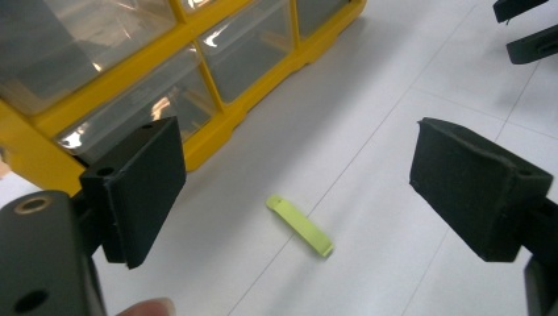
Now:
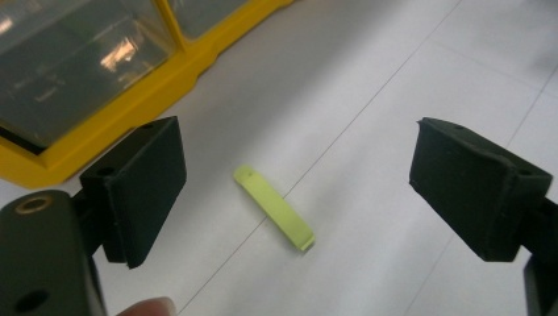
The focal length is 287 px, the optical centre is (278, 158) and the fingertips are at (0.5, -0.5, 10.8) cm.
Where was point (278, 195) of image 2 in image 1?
[302, 215]
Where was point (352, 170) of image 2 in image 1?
[359, 193]
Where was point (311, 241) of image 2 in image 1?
[330, 249]
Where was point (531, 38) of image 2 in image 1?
[492, 81]
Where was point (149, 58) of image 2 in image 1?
[197, 120]
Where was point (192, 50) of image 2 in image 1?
[229, 111]
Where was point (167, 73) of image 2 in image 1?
[211, 129]
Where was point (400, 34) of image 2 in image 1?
[388, 86]
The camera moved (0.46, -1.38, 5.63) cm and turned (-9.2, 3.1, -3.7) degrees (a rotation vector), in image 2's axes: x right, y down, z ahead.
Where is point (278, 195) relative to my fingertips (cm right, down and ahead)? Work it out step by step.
Same point in image 1: (302, 215)
Lens distortion: small
With the camera's turn undone = (302, 215) rotated by (9.2, -3.1, 3.7) degrees = (284, 169)
Parallax in y = 169 - 195 = -26 px
Pixels from centre = 169 - 158 = 11 px
Depth = (focal length * move down - pixels from centre * move ahead) / parallax = (287 * (-1.38) - 11 * 5.63) / (-26) = (-396.06 - 61.93) / (-26) = -457.99 / (-26) = 17.6 cm
Right of the camera = (x - centre x) * depth / focal length = (278 - 278) * 17.6 / 287 = 0.0 cm
Down from the camera = (y - centre y) * depth / focal length = (195 - 158) * 17.6 / 287 = 2.3 cm
From the fingertips = (right, down, depth) - fingertips = (0.0, 2.3, 17.6) - (0.5, -0.5, 10.8) = (-0.5, 2.8, 6.8) cm
If I closed now, would that point be between the fingertips? no
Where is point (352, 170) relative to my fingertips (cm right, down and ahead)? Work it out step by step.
Same point in image 1: (359, 193)
Lens distortion: small
With the camera's turn undone = (359, 193) rotated by (9.2, -3.1, 3.7) degrees = (341, 151)
Parallax in y = 151 - 170 = -19 px
Pixels from centre = 151 - 158 = -7 px
Depth = (focal length * move down - pixels from centre * move ahead) / parallax = (287 * (-1.38) - (-7) * 5.63) / (-19) = (-396.06 - (-39.41)) / (-19) = -356.65 / (-19) = 18.8 cm
Right of the camera = (x - centre x) * depth / focal length = (352 - 278) * 18.8 / 287 = 4.8 cm
Down from the camera = (y - centre y) * depth / focal length = (170 - 158) * 18.8 / 287 = 0.8 cm
From the fingertips = (right, down, depth) - fingertips = (4.8, 0.8, 18.8) - (0.5, -0.5, 10.8) = (4.3, 1.3, 8.0) cm
If I closed now, would that point be between the fingertips? no
